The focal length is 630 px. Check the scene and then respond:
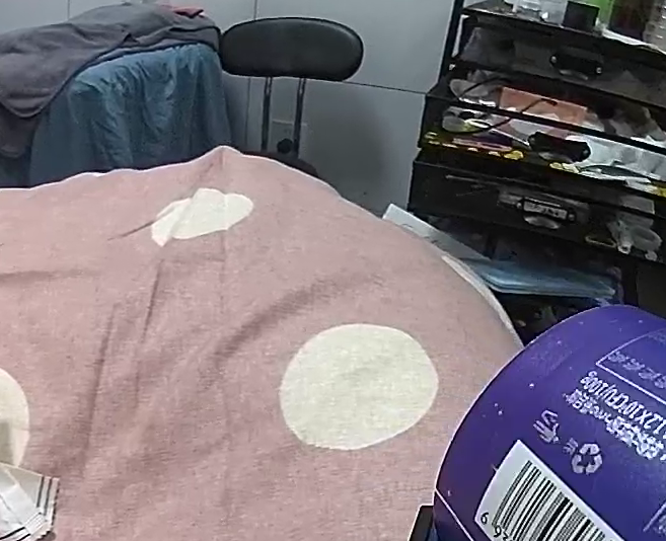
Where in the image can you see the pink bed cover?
[127, 343]

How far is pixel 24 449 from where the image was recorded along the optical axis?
0.256 meters

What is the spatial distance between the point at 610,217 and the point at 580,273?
15.9cm

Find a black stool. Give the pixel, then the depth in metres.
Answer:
(289, 51), 1.255 metres

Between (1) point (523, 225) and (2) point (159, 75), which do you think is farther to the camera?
(2) point (159, 75)

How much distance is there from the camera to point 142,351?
0.286m

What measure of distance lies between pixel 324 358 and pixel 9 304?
0.611 ft

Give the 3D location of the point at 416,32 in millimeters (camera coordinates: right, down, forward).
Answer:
(150, -512, 1268)

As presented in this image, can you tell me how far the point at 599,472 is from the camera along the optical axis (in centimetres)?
7.8

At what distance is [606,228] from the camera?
2.311 feet

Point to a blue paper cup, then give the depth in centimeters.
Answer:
[645,526], 6.7 centimeters

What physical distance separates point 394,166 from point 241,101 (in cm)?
38.4

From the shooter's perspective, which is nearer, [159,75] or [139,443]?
[139,443]

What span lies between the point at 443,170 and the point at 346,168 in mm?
736

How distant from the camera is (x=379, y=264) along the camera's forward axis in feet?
1.113

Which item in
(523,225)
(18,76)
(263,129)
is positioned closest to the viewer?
(523,225)

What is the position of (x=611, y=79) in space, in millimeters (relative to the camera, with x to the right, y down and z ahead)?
(352, -267, 747)

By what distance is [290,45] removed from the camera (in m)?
1.255

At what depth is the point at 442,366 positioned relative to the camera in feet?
0.891

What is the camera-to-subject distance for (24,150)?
0.868 m
